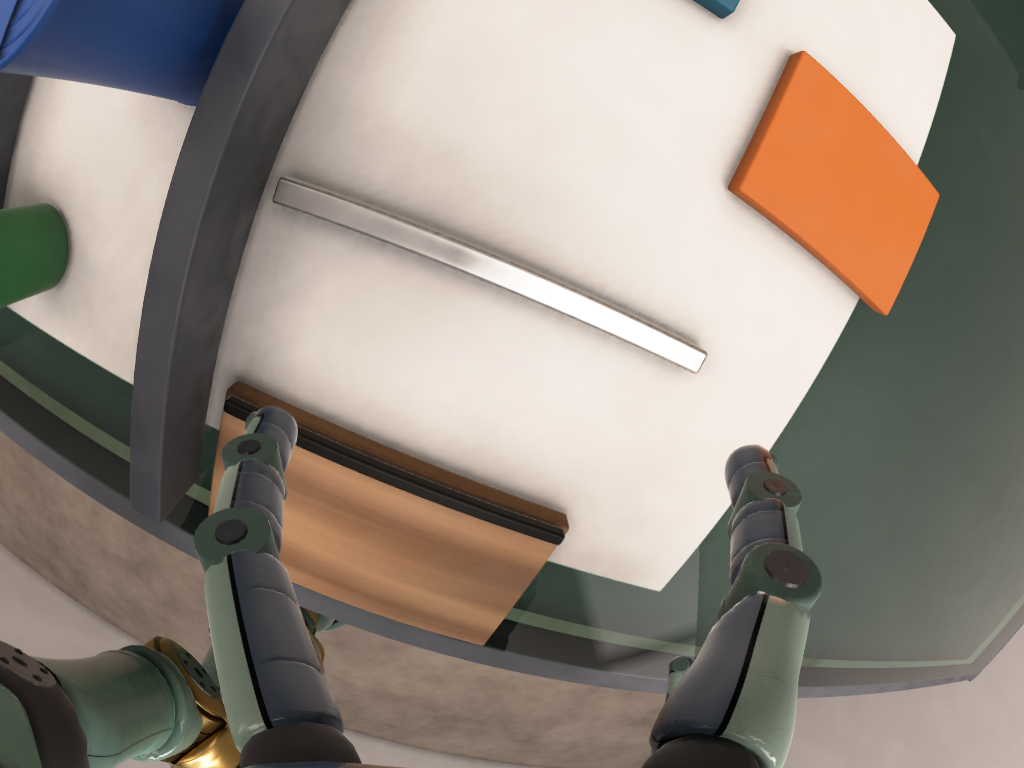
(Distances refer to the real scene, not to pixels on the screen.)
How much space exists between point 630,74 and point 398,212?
0.125m

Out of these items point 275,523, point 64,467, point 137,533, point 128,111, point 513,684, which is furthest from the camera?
point 513,684

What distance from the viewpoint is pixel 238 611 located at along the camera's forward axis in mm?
43

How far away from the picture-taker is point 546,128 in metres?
0.190

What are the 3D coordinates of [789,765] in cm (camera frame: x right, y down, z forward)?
(138.1, 189.9, 152.5)

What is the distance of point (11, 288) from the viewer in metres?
0.148

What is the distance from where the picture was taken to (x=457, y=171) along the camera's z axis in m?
0.196

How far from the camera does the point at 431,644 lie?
1.019 feet

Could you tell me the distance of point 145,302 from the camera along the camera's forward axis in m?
0.157

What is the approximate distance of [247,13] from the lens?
11.8cm

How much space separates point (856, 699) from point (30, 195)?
2.774 meters

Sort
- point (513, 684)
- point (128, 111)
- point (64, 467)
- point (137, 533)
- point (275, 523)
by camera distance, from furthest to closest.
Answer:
point (513, 684), point (137, 533), point (64, 467), point (128, 111), point (275, 523)

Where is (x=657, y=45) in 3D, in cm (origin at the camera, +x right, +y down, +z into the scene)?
(6.8, -15.8, 17.5)

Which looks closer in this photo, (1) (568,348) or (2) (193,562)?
(1) (568,348)

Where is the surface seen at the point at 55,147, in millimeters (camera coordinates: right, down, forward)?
(-275, -142, 164)

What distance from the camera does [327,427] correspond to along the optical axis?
231 millimetres

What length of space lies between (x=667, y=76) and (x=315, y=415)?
245 millimetres

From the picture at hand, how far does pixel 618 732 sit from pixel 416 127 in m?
2.516

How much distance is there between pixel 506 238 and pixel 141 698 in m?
0.352

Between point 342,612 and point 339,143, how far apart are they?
0.295 m

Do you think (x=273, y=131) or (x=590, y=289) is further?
(x=590, y=289)

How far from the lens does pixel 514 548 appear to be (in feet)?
0.844

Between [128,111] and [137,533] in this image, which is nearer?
[128,111]
